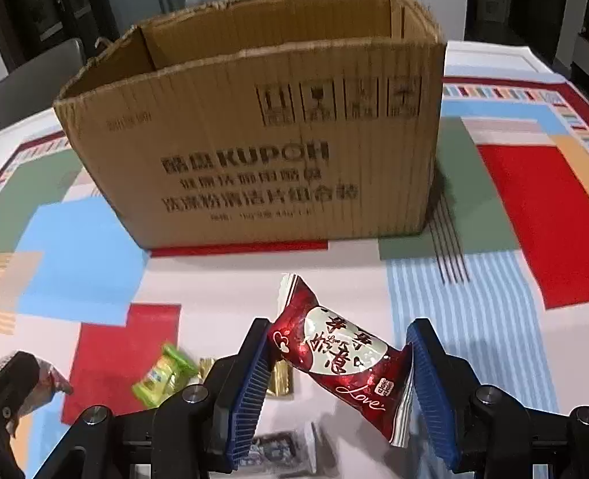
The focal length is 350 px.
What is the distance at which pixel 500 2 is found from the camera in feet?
7.535

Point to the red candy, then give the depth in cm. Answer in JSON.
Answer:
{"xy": [344, 362], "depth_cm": 9.4}

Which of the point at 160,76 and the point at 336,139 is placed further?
the point at 336,139

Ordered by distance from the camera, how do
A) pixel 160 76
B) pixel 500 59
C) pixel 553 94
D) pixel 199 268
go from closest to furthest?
pixel 160 76 < pixel 199 268 < pixel 553 94 < pixel 500 59

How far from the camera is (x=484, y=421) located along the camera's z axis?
61mm

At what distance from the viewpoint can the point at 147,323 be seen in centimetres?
24.1

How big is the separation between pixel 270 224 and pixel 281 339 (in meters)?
0.149

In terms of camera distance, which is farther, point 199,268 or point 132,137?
point 199,268

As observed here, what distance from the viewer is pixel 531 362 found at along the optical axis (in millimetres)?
174

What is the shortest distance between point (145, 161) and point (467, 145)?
286 mm

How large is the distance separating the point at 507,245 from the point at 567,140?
19.3 cm

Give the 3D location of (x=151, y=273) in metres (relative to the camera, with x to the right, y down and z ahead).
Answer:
(-0.117, 0.028, 0.270)

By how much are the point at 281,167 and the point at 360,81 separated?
0.070 m

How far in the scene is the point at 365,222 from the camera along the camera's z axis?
0.241 meters

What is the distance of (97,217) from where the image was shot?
1.082 ft

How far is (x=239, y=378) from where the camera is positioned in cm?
8.2

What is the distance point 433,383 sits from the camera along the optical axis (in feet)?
0.251

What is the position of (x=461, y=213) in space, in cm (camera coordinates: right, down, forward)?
(13.2, -2.1, 25.8)
